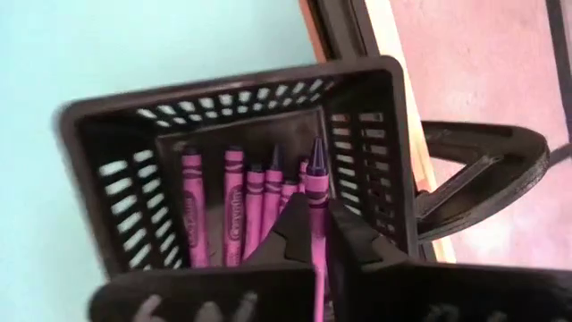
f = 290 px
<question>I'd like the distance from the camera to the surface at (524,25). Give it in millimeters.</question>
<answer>Approximately 1007 millimeters.</answer>
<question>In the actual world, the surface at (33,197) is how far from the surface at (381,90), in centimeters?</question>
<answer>Approximately 14.9 centimeters.</answer>
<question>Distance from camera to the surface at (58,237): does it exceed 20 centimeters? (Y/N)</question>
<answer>N.</answer>
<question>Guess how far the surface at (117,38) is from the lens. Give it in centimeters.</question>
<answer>Approximately 12.2 centimeters.</answer>
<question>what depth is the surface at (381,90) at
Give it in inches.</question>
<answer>Approximately 4.0 inches.</answer>
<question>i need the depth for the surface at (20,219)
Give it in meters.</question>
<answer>Approximately 0.123 meters.</answer>
